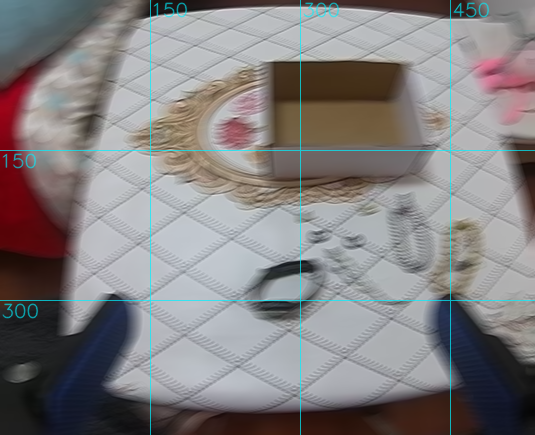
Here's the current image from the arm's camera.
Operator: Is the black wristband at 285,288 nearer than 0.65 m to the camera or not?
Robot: yes
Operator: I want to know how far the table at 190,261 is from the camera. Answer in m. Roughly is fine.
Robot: about 0.38 m
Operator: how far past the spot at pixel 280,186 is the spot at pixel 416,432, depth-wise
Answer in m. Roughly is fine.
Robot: about 0.26 m
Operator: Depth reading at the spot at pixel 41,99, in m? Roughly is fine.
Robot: about 0.42 m
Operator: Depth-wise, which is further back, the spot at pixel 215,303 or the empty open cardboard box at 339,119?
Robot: the empty open cardboard box at 339,119
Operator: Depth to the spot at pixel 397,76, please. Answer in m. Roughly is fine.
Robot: about 0.40 m
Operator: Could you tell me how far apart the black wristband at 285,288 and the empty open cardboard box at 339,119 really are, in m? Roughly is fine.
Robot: about 0.22 m
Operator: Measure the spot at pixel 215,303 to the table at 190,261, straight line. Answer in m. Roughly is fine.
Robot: about 0.05 m
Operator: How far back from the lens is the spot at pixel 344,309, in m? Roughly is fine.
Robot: about 0.36 m
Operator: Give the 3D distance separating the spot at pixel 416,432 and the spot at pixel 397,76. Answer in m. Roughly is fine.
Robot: about 0.74 m
